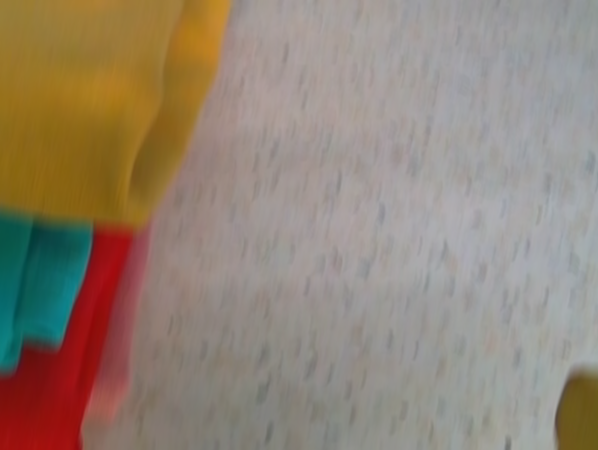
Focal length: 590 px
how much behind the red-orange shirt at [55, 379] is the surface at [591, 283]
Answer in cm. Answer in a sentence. It's 8.3 centimeters deeper.
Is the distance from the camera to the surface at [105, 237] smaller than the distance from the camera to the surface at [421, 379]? yes
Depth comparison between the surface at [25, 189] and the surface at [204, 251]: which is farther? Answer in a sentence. The surface at [204, 251] is further.
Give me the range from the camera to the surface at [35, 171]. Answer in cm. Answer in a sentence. I'd estimate 8.8 centimeters.
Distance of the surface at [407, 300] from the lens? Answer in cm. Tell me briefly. Roughly 19.7 centimeters from the viewpoint.
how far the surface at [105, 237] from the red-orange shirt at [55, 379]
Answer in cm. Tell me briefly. About 3.6 centimeters.
